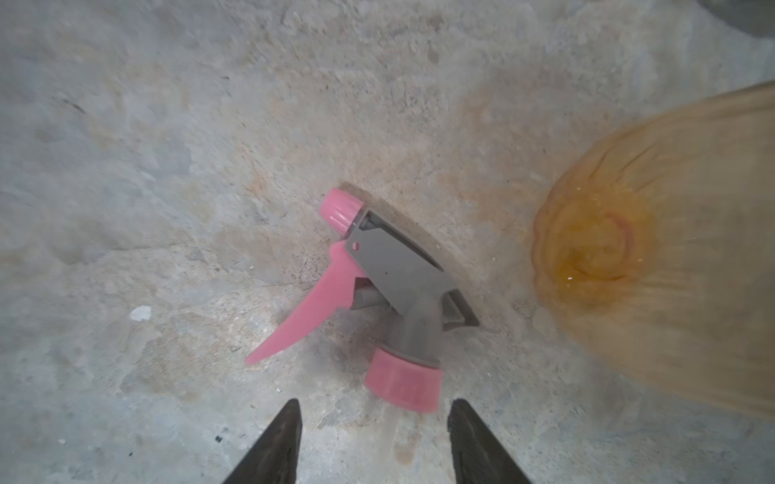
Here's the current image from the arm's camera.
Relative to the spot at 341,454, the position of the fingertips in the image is higher.
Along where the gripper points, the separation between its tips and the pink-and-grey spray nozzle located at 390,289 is 3.1 cm.
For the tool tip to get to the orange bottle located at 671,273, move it 15.1 cm to the right, 1.9 cm up and 6.0 cm forward.
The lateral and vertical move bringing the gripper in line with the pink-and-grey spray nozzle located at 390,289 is 0.5 cm to the right and 2.8 cm up.
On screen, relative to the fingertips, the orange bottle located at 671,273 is higher.
